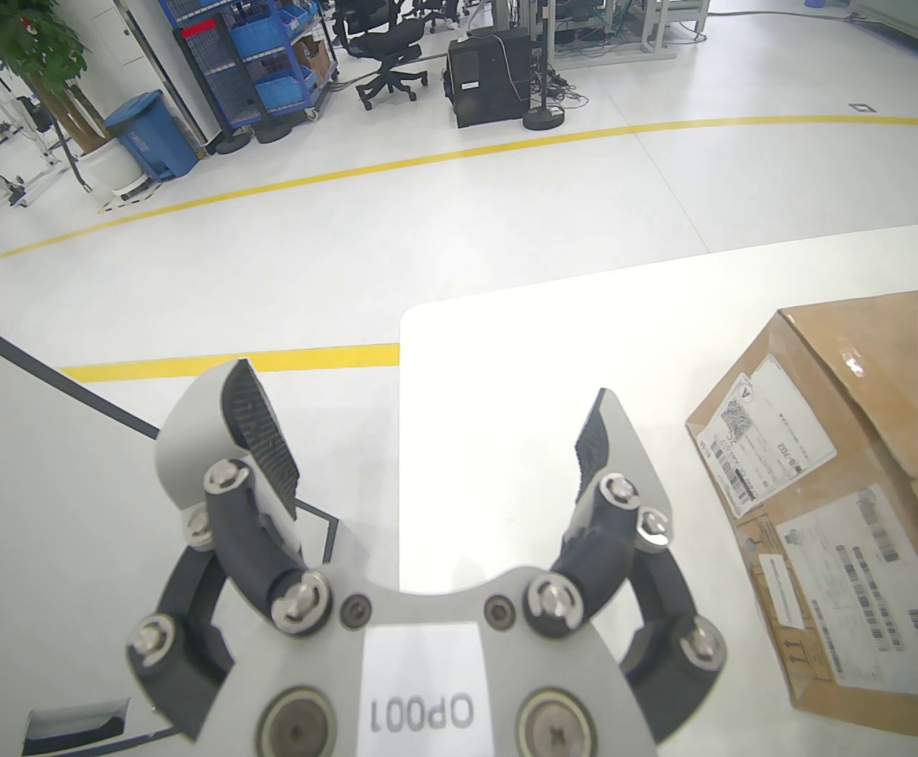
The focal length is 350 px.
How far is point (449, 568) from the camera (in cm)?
30.9
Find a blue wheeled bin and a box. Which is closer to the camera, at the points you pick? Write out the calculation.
Blue wheeled bin: at (141, 125), depth ~ 224.4 cm
Box: at (805, 437), depth ~ 19.8 cm
Compare the depths: 19.8 < 224.4
Answer: box
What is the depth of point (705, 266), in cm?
44.1
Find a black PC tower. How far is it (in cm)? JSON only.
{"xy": [479, 62], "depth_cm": 192.4}
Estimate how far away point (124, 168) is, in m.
2.367
